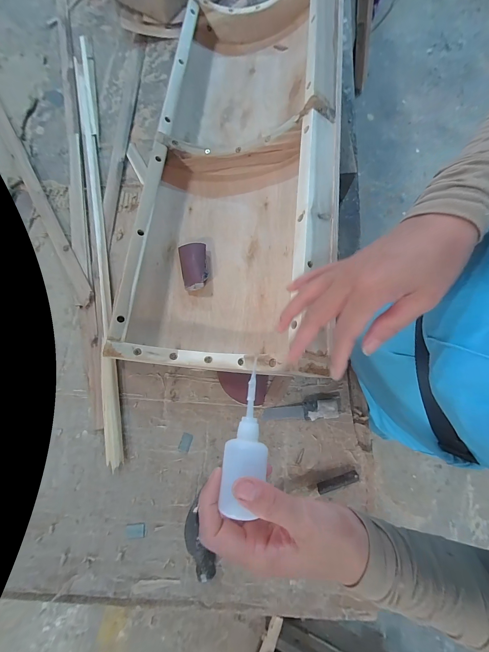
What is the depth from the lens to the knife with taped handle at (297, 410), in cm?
38.1
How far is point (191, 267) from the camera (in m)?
0.398
